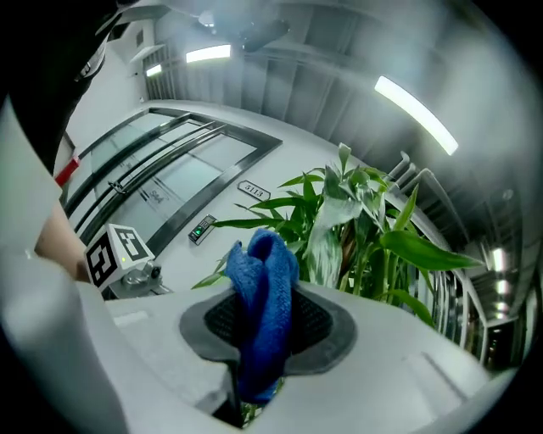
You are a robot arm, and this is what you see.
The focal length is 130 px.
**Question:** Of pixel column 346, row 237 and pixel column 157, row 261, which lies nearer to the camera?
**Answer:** Pixel column 346, row 237

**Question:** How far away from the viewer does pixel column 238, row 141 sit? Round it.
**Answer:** 1.4 m

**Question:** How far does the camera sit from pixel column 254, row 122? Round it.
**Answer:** 1.6 m

